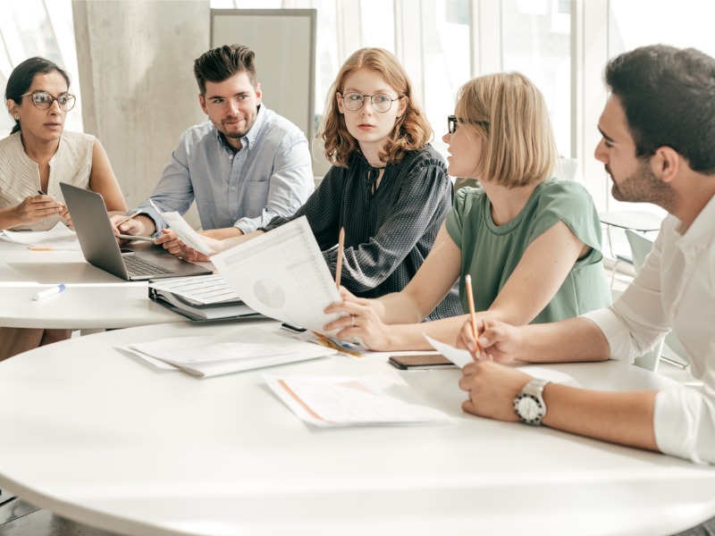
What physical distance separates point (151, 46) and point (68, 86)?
10.2 ft

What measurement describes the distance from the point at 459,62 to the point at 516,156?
6.42 m

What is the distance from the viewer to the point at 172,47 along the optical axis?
670cm

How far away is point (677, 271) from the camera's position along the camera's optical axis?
1.61 metres

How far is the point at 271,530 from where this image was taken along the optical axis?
1.00 metres

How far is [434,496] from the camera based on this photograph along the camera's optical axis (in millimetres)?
1095

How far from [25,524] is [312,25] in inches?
206

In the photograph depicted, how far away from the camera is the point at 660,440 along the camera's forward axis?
4.07ft

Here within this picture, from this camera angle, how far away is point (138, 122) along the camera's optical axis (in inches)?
262

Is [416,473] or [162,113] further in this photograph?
[162,113]

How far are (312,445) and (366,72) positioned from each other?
1648mm

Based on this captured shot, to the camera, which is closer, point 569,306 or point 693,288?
point 693,288

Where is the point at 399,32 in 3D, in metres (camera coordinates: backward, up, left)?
(-8.74, 2.48, -0.44)

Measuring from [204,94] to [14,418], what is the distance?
246cm

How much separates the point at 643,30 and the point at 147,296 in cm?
524

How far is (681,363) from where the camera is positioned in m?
4.18

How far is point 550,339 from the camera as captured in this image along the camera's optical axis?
1703mm

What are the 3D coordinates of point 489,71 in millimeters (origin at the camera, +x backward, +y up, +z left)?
(-7508, 1783, -1193)

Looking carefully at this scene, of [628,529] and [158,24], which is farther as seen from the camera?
[158,24]

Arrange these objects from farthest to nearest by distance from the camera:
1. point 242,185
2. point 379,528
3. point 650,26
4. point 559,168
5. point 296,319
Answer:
point 650,26
point 242,185
point 559,168
point 296,319
point 379,528

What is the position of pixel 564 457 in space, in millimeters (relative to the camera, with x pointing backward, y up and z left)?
(-1229, -281, -307)

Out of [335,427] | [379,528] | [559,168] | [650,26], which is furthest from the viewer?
[650,26]

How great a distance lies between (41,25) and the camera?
13656mm
